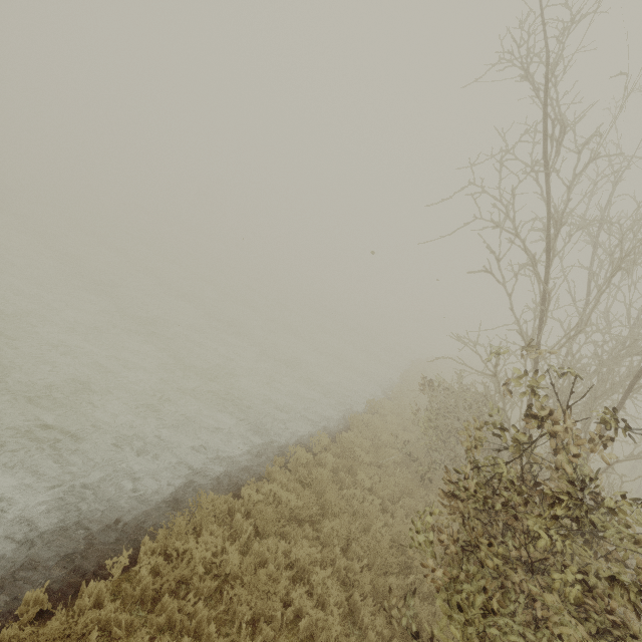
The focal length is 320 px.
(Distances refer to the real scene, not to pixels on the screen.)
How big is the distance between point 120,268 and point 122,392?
16.4m

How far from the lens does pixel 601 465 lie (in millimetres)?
17578

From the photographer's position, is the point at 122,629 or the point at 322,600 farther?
the point at 322,600

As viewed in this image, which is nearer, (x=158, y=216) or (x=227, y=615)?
(x=227, y=615)

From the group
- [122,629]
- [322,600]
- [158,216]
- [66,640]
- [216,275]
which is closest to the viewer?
[66,640]

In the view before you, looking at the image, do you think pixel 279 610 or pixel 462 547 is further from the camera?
pixel 279 610

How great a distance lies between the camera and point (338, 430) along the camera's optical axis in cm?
1197

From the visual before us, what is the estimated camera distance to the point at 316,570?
5.86 m

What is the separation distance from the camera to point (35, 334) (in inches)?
448

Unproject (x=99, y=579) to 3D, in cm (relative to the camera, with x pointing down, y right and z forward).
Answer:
(397, -340, 494)

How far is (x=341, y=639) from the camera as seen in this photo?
5121mm

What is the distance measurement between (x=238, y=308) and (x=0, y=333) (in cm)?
1474

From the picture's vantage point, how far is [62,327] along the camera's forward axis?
41.1ft

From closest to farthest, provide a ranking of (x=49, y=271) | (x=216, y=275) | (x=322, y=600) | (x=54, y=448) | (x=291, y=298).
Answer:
(x=322, y=600) → (x=54, y=448) → (x=49, y=271) → (x=216, y=275) → (x=291, y=298)

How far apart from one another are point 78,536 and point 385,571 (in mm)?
5992

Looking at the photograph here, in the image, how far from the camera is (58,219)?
30109 millimetres

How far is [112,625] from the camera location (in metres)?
4.39

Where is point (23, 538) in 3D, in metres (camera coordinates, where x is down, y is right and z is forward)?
(3.51, -4.81, 5.20)

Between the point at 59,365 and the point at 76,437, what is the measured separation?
3808 mm

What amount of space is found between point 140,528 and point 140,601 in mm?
1320

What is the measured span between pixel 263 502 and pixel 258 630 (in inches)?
99.2

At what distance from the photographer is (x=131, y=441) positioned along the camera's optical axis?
8.10 metres
